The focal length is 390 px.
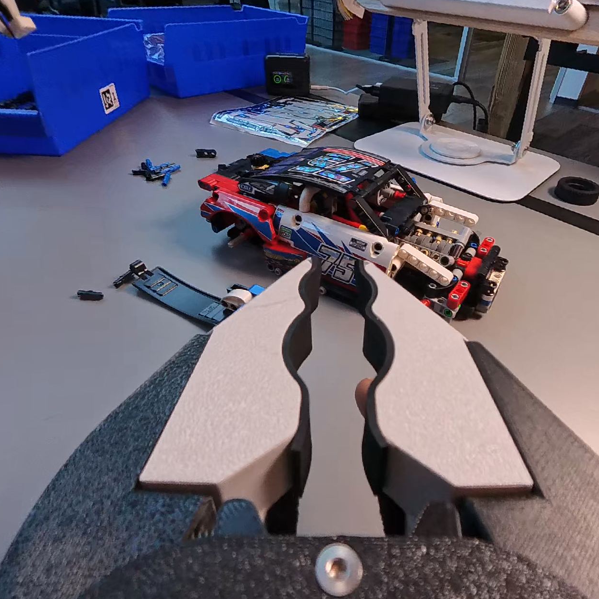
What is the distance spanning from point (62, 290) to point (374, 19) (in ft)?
18.30

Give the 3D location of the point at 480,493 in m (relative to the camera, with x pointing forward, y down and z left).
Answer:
(0.060, 0.031, -0.030)

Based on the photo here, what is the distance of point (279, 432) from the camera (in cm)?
7.2

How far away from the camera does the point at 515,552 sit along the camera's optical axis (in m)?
0.05

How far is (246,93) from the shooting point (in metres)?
0.70

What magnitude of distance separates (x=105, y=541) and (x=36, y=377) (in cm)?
21.5

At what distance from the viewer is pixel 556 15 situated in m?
0.29

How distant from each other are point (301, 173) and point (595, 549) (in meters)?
0.26

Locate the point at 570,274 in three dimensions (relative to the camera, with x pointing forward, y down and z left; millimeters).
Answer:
(289, -20, -222)

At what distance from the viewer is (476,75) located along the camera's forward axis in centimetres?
376.4

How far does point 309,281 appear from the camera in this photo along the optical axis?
0.396 ft

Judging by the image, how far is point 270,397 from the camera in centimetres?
8.0

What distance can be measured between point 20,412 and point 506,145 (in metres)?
0.57

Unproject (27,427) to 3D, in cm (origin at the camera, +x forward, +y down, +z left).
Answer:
(21.4, 6.5, 13.5)

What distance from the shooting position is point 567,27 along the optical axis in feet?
0.96

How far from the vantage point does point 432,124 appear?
51.5 cm
